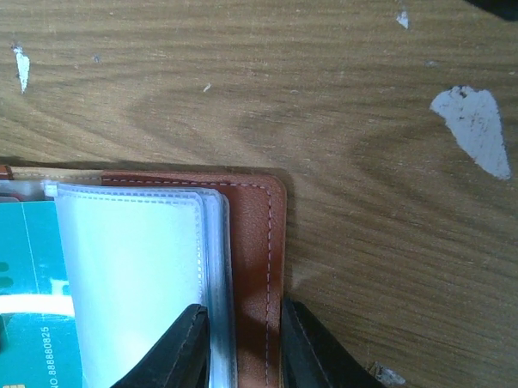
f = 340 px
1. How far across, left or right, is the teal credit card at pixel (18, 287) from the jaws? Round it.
left 0.08 m
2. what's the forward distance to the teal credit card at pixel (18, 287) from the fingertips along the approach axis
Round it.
approximately 0.02 m
